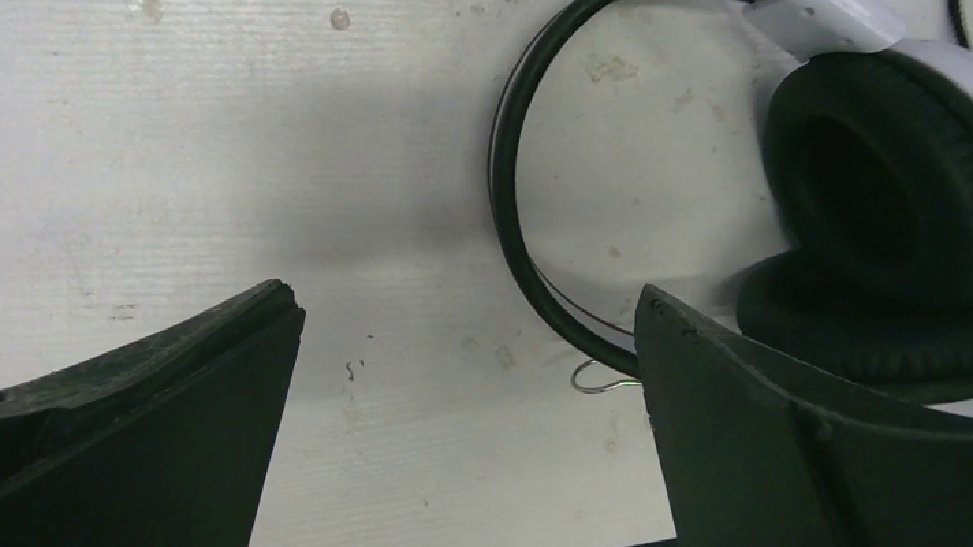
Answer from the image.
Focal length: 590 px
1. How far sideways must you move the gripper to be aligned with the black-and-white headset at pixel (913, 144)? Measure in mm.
Something like 129 millimetres to the right.
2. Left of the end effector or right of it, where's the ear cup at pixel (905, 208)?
The answer is right.
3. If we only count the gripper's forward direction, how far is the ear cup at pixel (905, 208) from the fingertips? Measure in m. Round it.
Around 0.05 metres to go.
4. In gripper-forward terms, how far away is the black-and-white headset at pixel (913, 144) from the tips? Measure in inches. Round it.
Looks like 2 inches.
